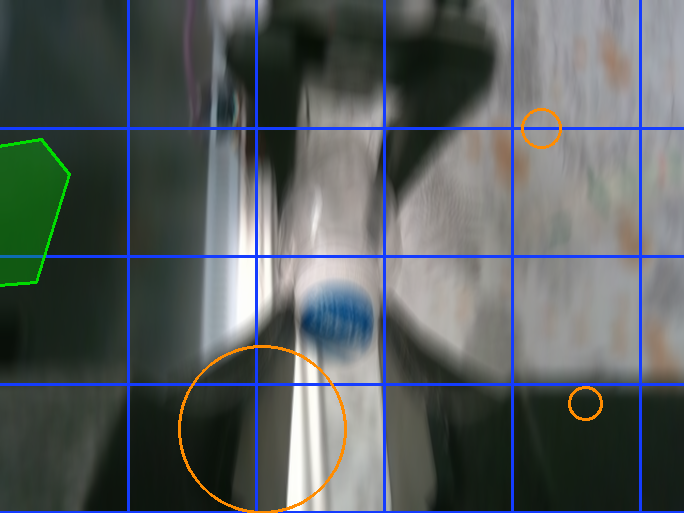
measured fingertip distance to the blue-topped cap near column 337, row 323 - 11 mm
